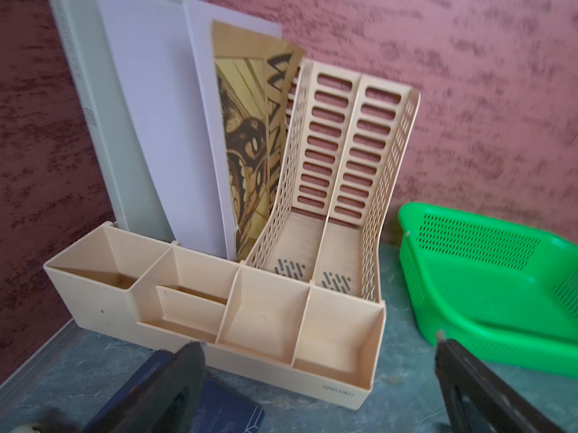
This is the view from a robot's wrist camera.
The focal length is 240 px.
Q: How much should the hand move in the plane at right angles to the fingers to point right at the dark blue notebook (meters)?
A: left by 0.090 m / down by 0.173 m
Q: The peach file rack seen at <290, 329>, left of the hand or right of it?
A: left
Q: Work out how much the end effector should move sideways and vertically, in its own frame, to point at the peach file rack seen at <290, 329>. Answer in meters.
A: left by 0.036 m / down by 0.155 m
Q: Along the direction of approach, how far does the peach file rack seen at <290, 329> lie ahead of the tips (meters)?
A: 0.136 m
